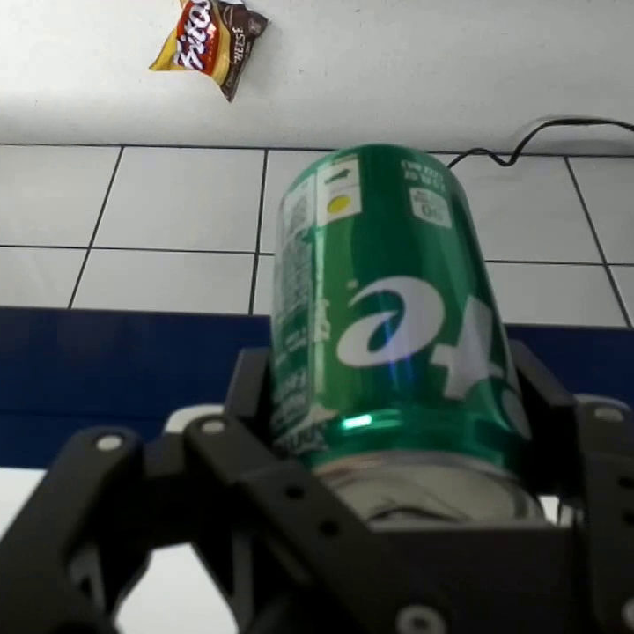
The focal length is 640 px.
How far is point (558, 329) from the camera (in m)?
0.258
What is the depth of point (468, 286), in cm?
14.9
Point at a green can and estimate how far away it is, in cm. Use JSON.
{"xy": [401, 421], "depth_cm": 12.3}
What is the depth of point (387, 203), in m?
0.160
